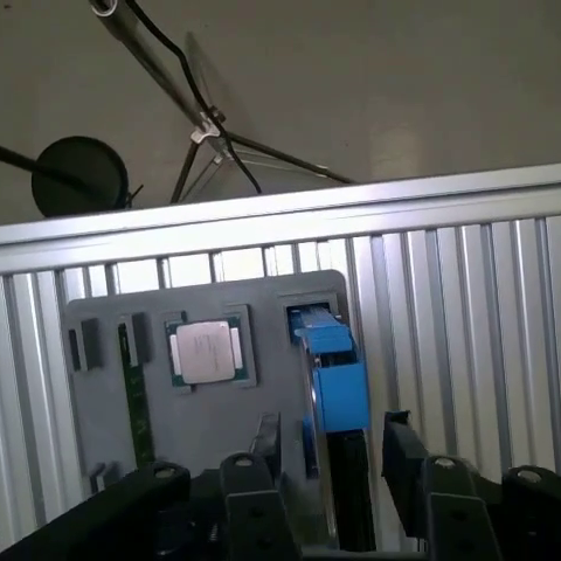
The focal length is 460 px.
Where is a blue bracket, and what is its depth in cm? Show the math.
Location: (338, 374)
Opposite edges: (312, 374), (360, 359)
Span in the image = √((360 - 312)² + (374 - 359)²) = 50 px
Physical span ≈ 2.1 cm
Depth = focal length · physical span / span in the image = 460 · 2.1 / 50 = 19.3 cm
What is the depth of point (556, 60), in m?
1.129
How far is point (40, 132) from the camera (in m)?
1.134
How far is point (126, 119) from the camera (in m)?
1.133
